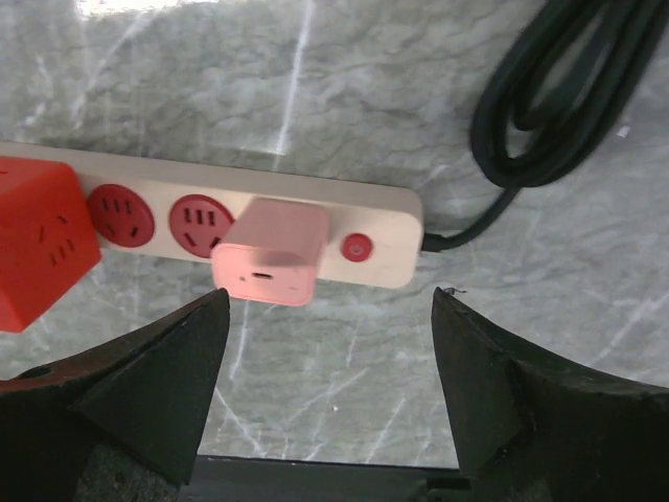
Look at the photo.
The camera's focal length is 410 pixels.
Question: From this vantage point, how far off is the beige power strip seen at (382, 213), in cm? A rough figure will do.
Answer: 20

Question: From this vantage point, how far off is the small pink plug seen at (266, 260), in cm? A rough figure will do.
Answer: 17

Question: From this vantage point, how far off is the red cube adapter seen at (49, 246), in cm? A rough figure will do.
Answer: 19

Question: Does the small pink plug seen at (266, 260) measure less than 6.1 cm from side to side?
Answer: yes

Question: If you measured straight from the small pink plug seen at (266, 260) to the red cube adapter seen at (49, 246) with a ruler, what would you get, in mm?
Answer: 108

